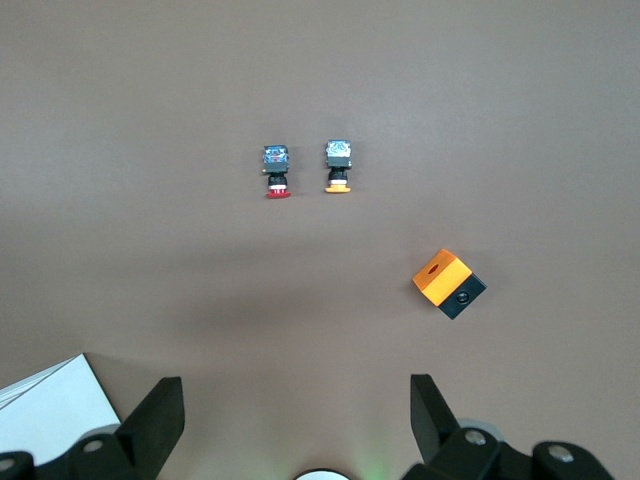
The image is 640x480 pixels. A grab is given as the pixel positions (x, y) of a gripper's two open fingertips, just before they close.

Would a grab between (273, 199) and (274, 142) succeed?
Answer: Yes

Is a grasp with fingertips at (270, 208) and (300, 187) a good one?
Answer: No

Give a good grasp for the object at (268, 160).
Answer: [[260, 171], [296, 171]]

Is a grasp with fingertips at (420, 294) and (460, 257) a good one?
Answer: Yes

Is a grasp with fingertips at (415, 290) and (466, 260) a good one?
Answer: Yes

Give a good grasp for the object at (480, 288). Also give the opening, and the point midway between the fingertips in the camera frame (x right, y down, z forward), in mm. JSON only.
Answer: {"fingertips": [[416, 289], [467, 262]], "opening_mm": 87, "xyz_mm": [181, 53, 586]}

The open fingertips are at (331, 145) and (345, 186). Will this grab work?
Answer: No

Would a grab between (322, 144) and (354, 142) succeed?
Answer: Yes

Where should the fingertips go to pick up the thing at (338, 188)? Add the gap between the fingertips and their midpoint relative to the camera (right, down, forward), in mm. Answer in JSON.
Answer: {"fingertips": [[321, 167], [356, 167]], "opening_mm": 53, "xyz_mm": [26, -115, 602]}

